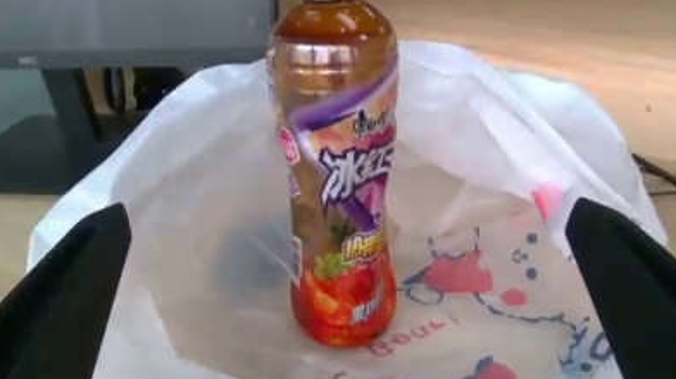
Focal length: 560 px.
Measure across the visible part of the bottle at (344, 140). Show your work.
Actual span ~ 5.6 cm
Opposite edges: (278, 140), (394, 140)
Apparent span = 394 - 278 = 116 px
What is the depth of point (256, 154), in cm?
33.5
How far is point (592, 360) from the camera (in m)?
0.295
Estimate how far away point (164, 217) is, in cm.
32.5
